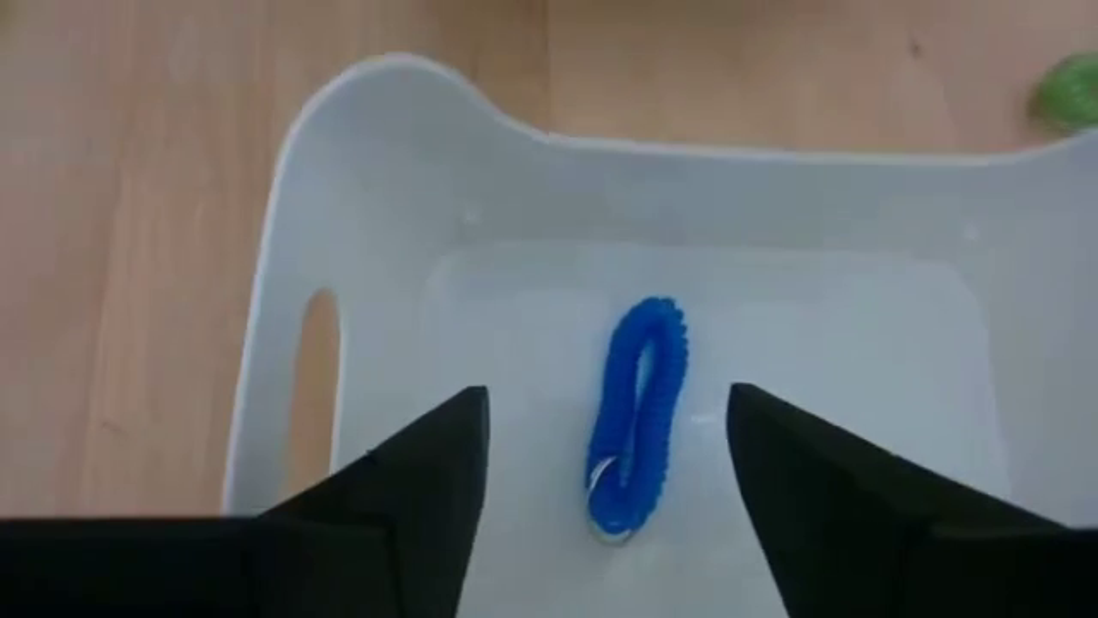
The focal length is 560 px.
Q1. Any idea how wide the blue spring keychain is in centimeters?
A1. 2.2 centimeters

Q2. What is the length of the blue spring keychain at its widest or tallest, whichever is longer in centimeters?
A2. 7.2 centimeters

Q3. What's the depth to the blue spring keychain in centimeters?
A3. 16.5 centimeters

